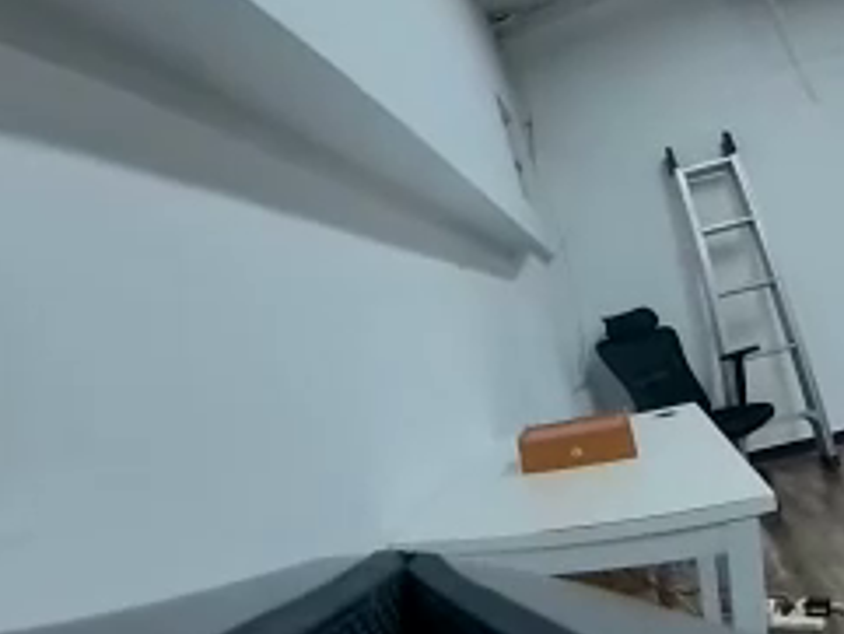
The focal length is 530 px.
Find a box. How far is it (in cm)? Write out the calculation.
Position in the image: (590, 439)
Edges: (521, 451), (631, 434)
Span in pixels = √((631 − 521)² + (451 − 434)²) = 111 px
Physical span ≈ 24.1 cm
Depth = focal length × physical span / span in pixels = 530 × 24.1 / 111 = 115.1 cm
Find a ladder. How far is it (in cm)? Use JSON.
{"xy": [698, 183], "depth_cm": 303.3}
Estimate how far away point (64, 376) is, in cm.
41.7
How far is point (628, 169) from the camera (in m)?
3.199
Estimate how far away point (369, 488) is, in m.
0.865
